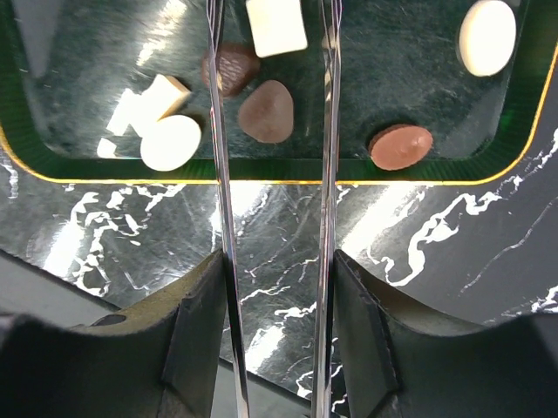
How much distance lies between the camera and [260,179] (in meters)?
0.211

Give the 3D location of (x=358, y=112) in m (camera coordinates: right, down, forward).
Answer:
(0.047, -0.062, 0.211)

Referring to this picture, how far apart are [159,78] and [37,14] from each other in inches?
3.15

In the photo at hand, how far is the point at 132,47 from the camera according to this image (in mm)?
198

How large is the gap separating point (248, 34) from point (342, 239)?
0.150m

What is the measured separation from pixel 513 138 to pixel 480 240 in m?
0.081

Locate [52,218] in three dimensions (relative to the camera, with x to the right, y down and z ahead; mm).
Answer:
(-169, 4, 249)

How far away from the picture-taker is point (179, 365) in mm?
78

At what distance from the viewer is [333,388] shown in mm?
316

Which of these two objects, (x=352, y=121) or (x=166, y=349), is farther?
(x=352, y=121)

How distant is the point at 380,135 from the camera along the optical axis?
203 mm

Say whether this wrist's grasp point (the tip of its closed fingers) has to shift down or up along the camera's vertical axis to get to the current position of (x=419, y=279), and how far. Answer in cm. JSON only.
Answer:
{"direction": "down", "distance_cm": 3.3}

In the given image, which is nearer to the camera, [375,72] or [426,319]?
[426,319]

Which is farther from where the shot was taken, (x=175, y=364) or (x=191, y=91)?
(x=191, y=91)

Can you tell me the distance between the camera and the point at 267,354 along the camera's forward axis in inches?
11.84

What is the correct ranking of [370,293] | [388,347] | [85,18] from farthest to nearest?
[85,18], [370,293], [388,347]

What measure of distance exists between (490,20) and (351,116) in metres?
0.087

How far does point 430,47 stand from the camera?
7.70 inches

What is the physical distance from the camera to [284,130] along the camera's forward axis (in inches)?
7.74

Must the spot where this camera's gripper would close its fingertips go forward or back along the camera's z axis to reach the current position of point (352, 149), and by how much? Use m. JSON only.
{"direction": "forward", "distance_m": 0.071}

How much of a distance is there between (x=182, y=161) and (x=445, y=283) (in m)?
0.217

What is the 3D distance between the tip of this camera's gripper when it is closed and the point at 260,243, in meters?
0.107

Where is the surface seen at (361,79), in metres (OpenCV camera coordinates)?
(0.047, -0.079, 0.203)

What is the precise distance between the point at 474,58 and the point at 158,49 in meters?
0.182

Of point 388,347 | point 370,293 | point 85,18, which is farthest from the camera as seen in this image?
point 85,18

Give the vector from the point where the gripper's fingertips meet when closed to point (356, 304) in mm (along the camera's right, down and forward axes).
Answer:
(22, 6, -54)

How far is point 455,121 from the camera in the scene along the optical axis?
212 mm
